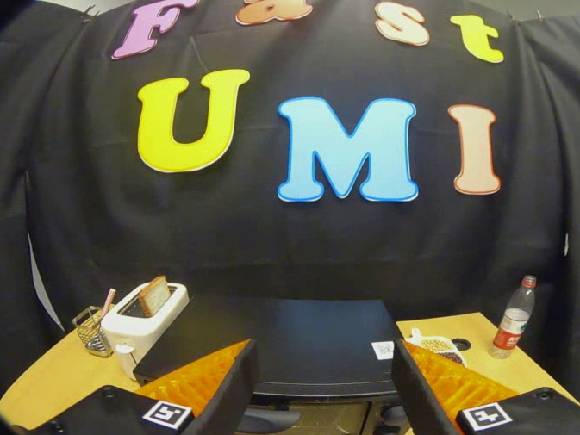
Relative to the camera, the surface at [151, 234] sits at a depth of 0.653 m.
Measured in 3D, the distance from the surface at [225, 251] to the surface at [337, 118] is 0.455 m.
Looking through the camera, the surface at [522, 65] is about 0.548 m away.
